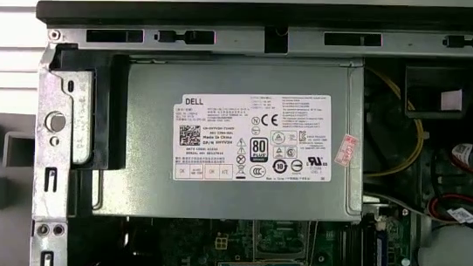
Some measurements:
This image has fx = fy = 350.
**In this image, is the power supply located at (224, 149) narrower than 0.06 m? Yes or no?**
No.

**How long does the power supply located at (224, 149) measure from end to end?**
The overall length of the power supply located at (224, 149) works out to 0.116 m.

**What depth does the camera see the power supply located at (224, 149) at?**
The distance between the lens and the power supply located at (224, 149) is 0.171 m.

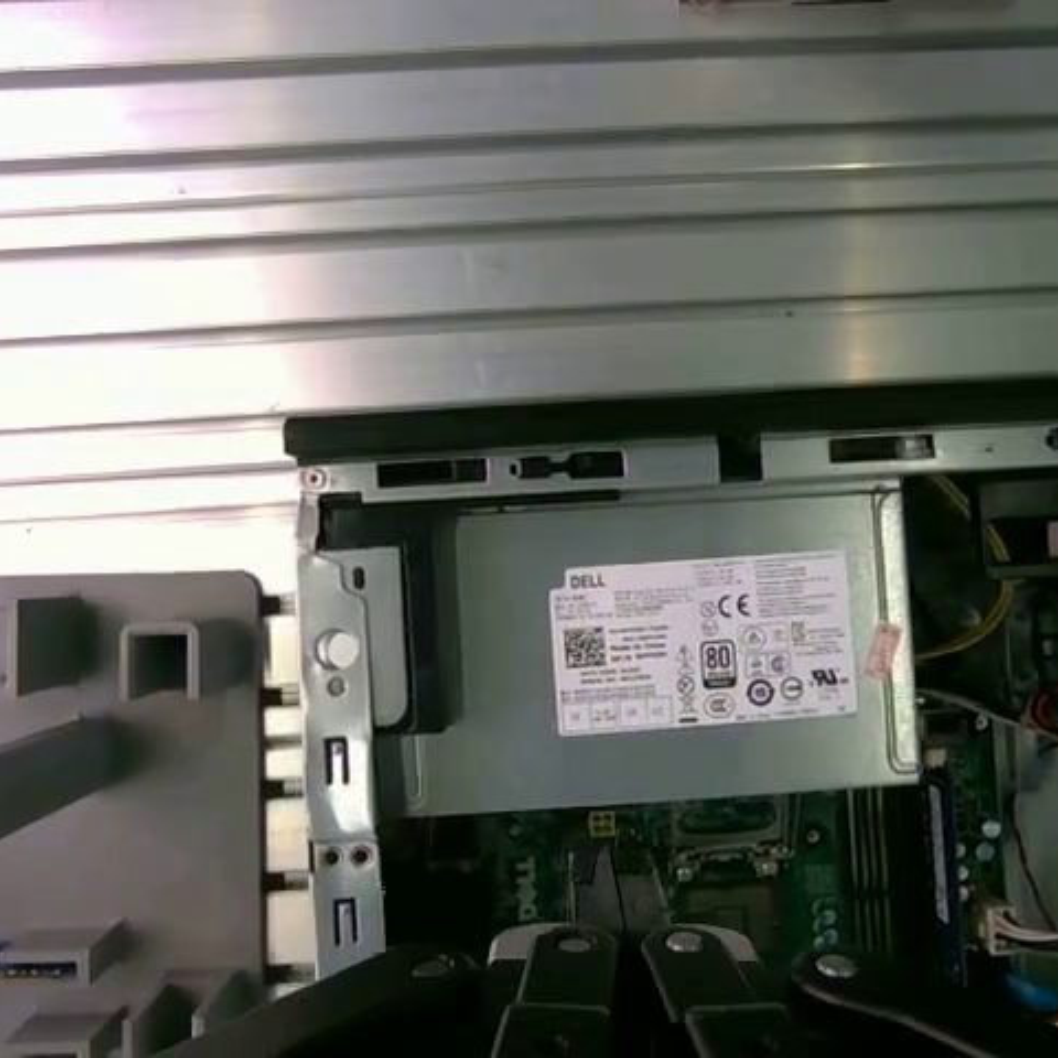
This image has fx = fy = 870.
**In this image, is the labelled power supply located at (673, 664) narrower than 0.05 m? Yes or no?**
No.

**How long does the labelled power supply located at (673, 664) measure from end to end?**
The overall length of the labelled power supply located at (673, 664) works out to 0.151 m.

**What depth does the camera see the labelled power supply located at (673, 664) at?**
The distance between the lens and the labelled power supply located at (673, 664) is 0.224 m.

